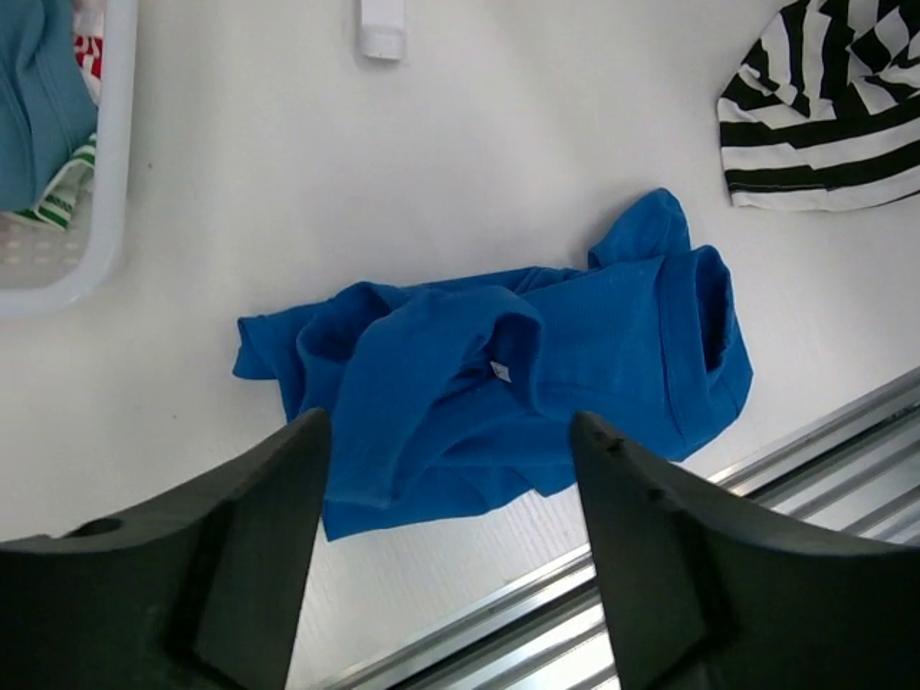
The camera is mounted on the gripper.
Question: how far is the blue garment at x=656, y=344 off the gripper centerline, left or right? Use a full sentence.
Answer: The TCP must translate sideways to align with the blue garment at x=656, y=344, by 12.0 cm to the right.

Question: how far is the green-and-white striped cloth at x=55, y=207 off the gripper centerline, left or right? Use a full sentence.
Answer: The TCP must translate sideways to align with the green-and-white striped cloth at x=55, y=207, by 23.3 cm to the left.

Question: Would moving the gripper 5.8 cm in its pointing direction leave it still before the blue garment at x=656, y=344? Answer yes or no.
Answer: Yes.

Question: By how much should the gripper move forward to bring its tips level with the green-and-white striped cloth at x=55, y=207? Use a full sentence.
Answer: Counting only the direction the gripper points, the green-and-white striped cloth at x=55, y=207 is ahead of the jaw tips by 18.5 cm.

